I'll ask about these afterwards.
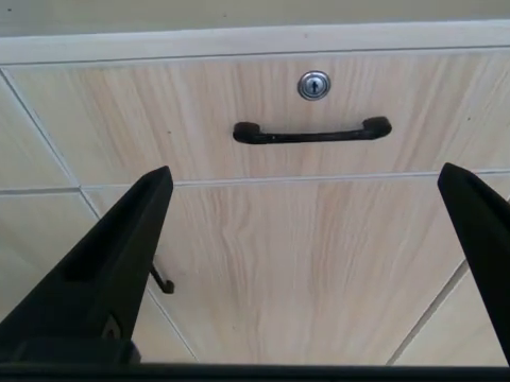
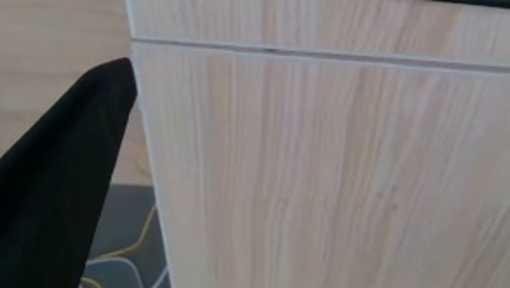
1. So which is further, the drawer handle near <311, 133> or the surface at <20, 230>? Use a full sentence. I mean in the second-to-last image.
Between the drawer handle near <311, 133> and the surface at <20, 230>, the more distant from the lens is the surface at <20, 230>.
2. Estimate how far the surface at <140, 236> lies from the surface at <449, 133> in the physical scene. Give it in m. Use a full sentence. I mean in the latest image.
The Euclidean distance from the surface at <449, 133> to the surface at <140, 236> measures 0.95 m.
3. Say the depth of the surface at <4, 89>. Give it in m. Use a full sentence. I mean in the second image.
The z-distance from the camera to the surface at <4, 89> is 1.19 m.
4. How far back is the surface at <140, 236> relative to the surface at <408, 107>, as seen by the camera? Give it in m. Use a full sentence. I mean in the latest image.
Compared with the surface at <408, 107>, the surface at <140, 236> is farther from the lens by 0.87 m.
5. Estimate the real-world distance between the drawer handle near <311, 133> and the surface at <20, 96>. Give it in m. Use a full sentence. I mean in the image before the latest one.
Between the drawer handle near <311, 133> and the surface at <20, 96>, the distance is 0.22 m.
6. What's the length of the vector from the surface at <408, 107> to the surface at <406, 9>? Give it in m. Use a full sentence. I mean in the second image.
The distance of the surface at <408, 107> from the surface at <406, 9> is about 0.08 m.
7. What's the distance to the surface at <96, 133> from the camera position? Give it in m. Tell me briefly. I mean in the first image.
The surface at <96, 133> is at a depth of 0.30 m.
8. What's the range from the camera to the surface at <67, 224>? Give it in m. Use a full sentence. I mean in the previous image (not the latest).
The distance between the lens and the surface at <67, 224> is 0.41 m.
